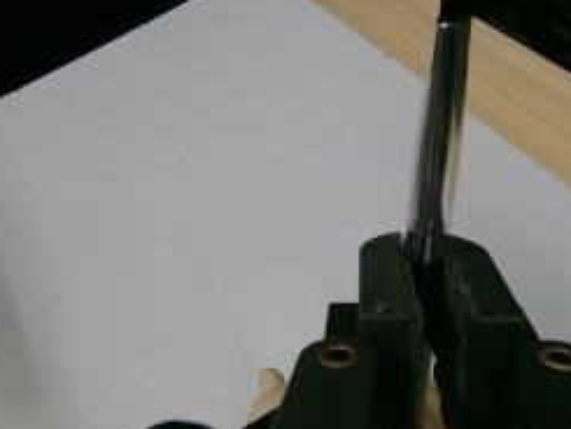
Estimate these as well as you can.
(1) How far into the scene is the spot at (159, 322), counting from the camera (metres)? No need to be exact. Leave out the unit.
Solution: 0.30
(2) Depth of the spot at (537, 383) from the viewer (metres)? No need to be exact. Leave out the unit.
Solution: 0.06
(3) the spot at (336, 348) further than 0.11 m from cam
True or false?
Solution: False.
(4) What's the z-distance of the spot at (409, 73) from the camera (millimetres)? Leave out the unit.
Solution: 365
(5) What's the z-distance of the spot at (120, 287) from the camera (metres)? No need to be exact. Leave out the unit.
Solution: 0.32
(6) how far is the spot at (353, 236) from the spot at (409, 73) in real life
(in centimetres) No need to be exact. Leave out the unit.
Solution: 14
